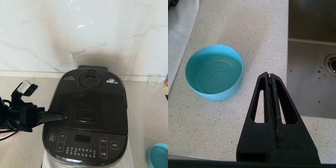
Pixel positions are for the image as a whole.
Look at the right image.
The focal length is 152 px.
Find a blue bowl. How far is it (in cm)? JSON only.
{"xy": [213, 71], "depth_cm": 34.2}
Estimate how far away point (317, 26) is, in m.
0.608
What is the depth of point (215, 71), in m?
0.342
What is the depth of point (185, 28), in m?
0.401
